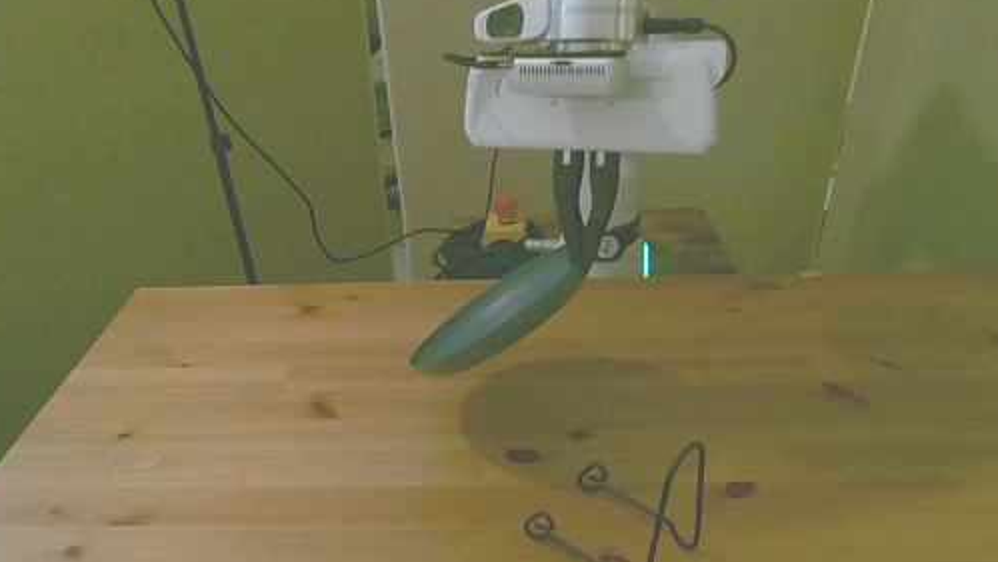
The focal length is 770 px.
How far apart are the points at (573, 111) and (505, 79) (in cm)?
6.2
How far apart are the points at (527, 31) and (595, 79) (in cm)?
6.2
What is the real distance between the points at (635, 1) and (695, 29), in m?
0.05
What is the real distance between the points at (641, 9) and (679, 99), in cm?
7.0
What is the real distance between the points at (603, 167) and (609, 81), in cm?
6.4
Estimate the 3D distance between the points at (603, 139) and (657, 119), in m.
0.04
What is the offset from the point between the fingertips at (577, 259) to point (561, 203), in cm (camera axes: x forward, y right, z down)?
-1.9, -1.5, -4.3
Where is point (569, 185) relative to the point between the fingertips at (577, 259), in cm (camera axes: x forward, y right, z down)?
-2.6, -1.0, -5.7
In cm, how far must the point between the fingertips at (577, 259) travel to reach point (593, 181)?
6.8
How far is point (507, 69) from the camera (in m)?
0.61
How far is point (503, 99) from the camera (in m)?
0.61
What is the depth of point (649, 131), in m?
0.57
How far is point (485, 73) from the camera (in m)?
0.61
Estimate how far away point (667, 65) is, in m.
0.56
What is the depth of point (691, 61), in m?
0.55
